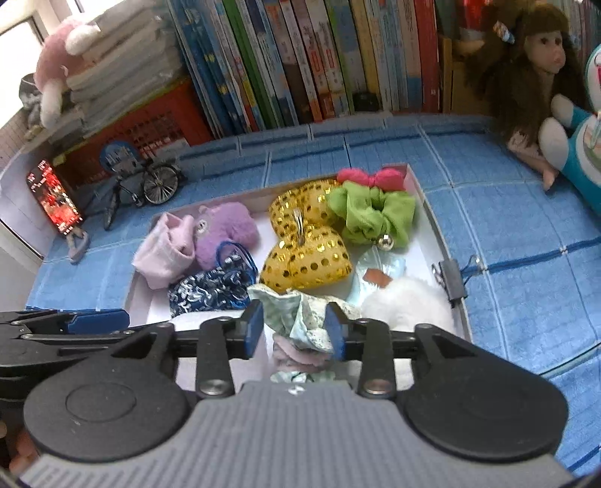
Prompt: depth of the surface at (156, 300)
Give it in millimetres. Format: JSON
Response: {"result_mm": 277}

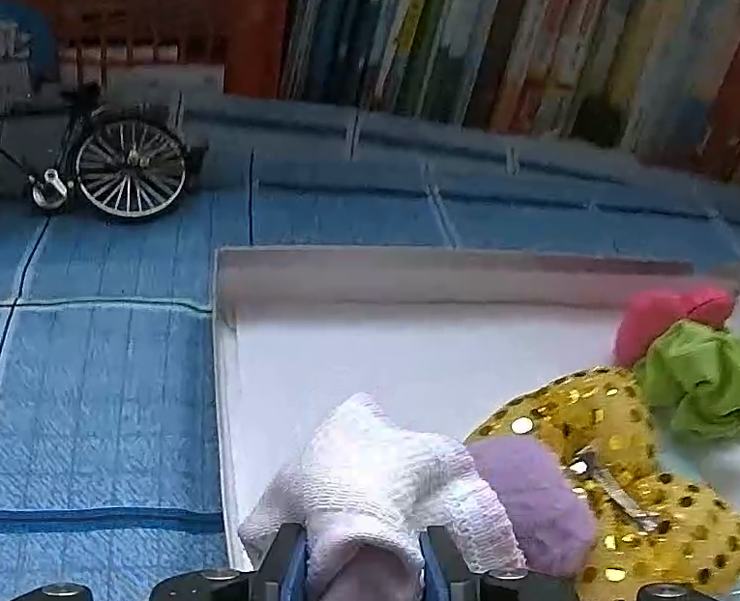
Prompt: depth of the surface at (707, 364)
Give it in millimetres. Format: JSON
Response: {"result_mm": 280}

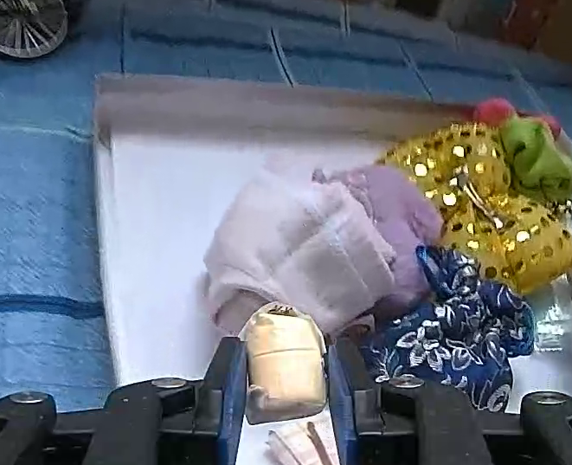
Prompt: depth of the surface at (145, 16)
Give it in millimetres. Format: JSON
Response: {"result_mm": 420}

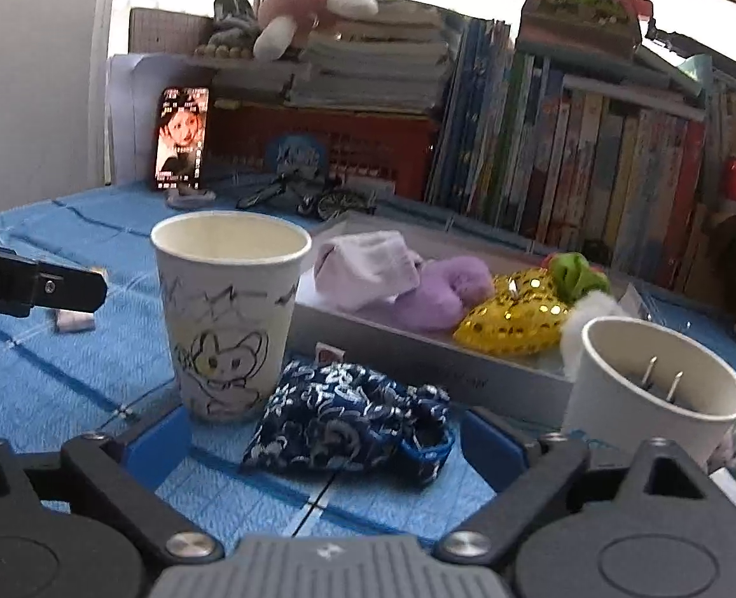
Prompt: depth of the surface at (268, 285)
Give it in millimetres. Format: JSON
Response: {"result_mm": 199}

